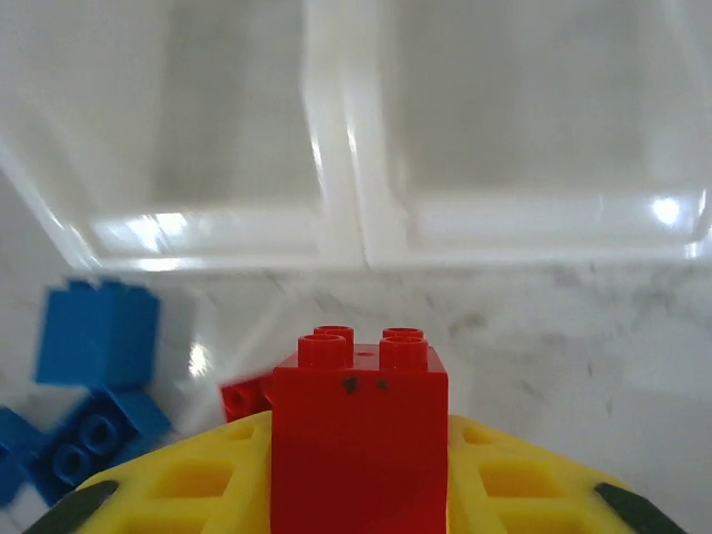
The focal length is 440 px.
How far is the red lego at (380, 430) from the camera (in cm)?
7.4
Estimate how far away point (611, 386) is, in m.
0.162
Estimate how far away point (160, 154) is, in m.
0.215
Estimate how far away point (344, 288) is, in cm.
18.7
